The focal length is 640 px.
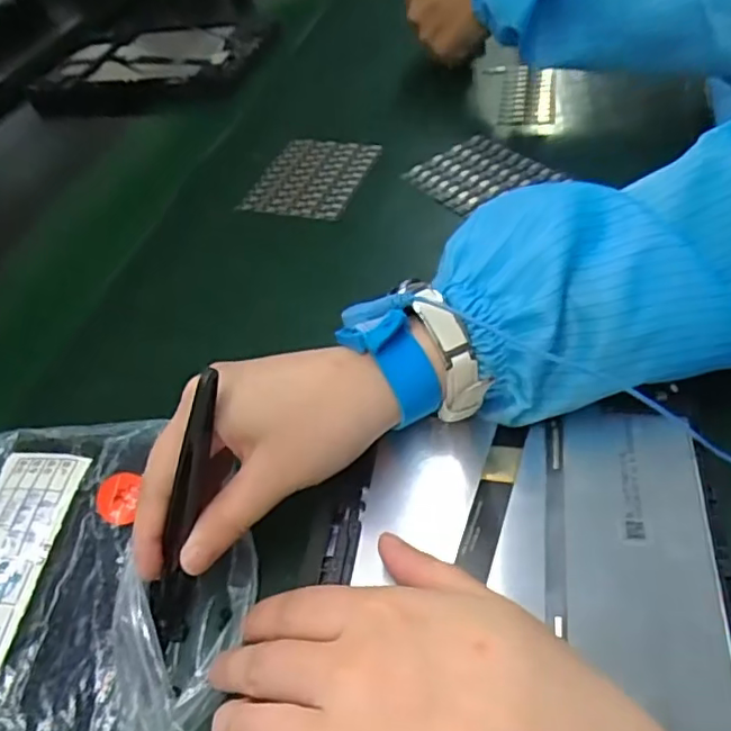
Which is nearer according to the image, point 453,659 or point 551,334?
point 453,659

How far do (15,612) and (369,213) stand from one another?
0.314 meters

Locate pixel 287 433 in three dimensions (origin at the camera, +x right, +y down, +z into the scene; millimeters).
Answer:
(-29, 25, 241)

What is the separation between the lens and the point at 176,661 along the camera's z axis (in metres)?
0.258

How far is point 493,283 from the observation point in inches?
10.17

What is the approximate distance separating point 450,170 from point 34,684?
39.3cm

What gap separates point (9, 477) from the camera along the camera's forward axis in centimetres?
29.4

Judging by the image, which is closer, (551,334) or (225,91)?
(551,334)

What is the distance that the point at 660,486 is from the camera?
0.257 metres

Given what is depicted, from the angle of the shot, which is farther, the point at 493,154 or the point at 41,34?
the point at 41,34

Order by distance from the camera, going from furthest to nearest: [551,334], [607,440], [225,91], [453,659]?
[225,91]
[607,440]
[551,334]
[453,659]

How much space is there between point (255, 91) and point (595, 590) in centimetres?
54.1

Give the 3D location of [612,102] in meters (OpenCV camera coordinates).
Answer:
(0.198, -0.211, 0.508)

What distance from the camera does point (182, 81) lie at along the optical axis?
1.968ft

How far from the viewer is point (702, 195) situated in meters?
0.263

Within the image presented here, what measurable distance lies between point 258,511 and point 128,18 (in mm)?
1164

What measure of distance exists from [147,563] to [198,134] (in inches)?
19.91

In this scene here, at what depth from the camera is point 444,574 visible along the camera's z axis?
8.77 inches

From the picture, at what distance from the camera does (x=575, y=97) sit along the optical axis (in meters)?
0.512

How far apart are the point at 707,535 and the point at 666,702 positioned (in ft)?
0.212

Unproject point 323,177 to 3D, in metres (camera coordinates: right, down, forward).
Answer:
(-0.032, -0.142, 0.481)

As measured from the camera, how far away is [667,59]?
42.1cm

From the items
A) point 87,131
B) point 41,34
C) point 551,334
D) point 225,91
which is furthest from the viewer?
point 41,34
